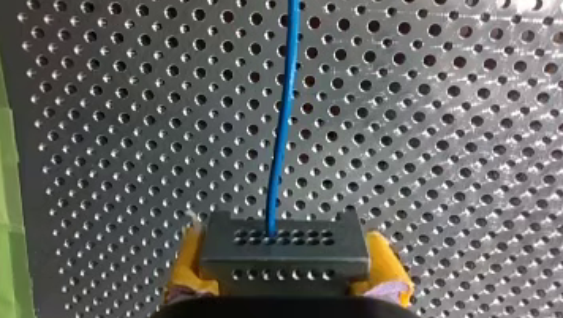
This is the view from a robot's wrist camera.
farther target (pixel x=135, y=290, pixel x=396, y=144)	pixel x=135, y=290
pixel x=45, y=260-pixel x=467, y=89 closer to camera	pixel x=467, y=89
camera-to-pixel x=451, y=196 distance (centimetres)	36.5
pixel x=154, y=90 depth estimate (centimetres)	35.9
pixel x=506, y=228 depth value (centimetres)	37.2
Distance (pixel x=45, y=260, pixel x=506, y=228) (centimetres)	39.5
